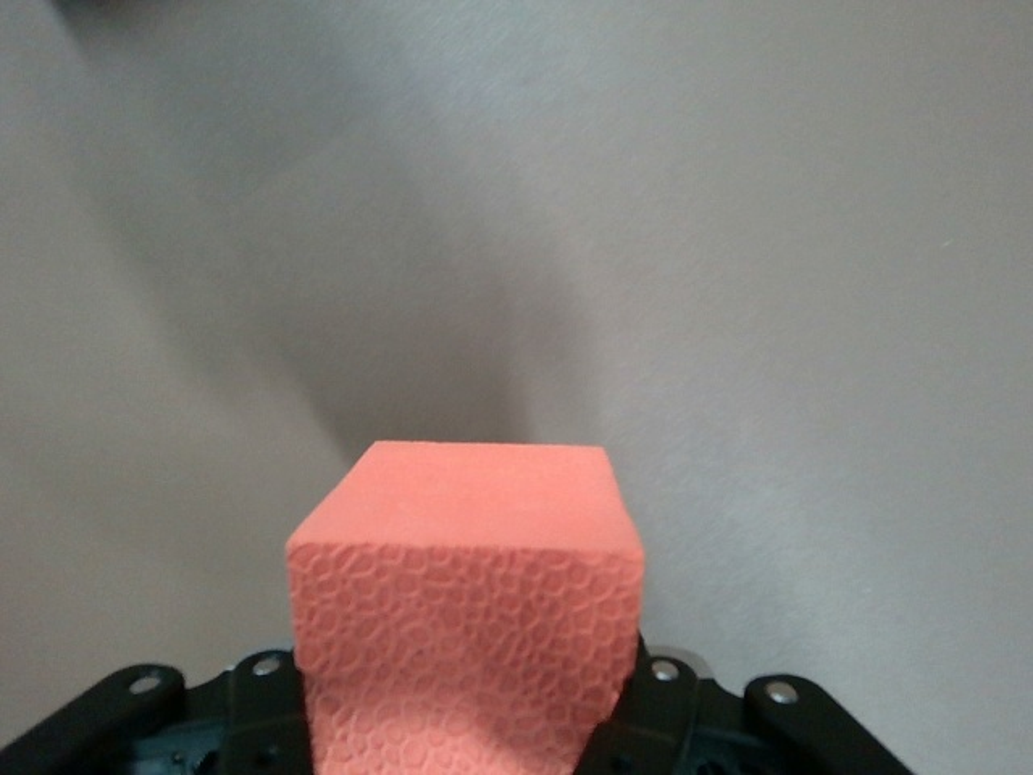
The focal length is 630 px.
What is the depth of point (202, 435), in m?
0.23
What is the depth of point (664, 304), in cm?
21.3
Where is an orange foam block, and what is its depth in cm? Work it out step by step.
Location: (464, 573)
Opposite edges: (292, 608), (639, 608)
Apparent size = 639 - 292 = 347 px
Actual size: about 6.0 cm
Distance from the camera = focal length * actual size / apparent size = 630 * 6.0 / 347 = 10.9 cm
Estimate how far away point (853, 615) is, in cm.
23.1
